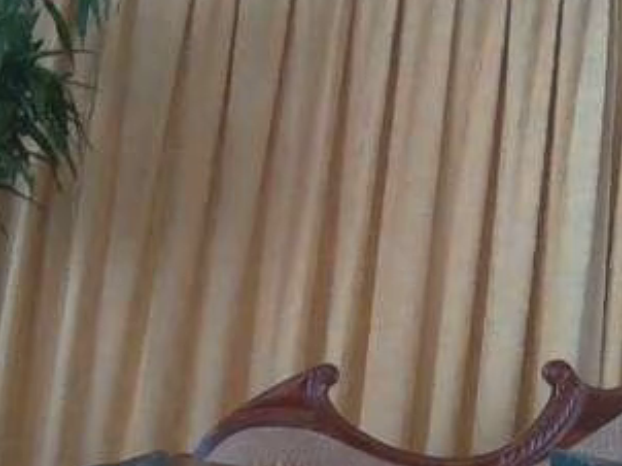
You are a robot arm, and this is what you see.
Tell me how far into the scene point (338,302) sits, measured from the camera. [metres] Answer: 2.48 m
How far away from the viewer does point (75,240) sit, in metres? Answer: 2.55 m
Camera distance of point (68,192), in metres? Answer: 2.57 m
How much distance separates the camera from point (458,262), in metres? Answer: 2.47 m
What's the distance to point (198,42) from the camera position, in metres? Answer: 2.62 m
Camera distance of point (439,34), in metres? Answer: 2.58 m
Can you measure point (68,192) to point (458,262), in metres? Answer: 1.23 m
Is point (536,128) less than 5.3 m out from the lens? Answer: yes
